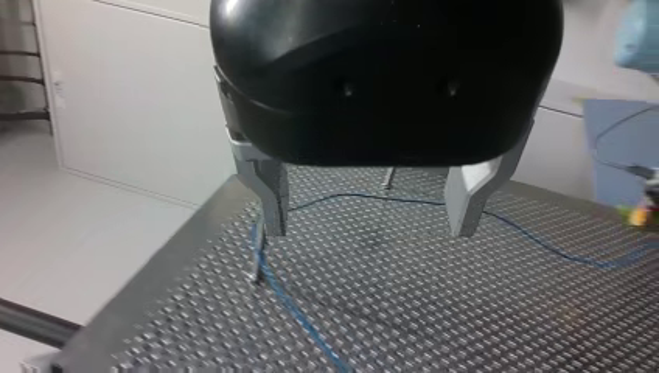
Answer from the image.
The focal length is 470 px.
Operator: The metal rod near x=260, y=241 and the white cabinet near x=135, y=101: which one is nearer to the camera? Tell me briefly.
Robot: The metal rod is closer.
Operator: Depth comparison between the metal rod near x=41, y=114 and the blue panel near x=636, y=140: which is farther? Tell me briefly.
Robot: The metal rod is deeper.
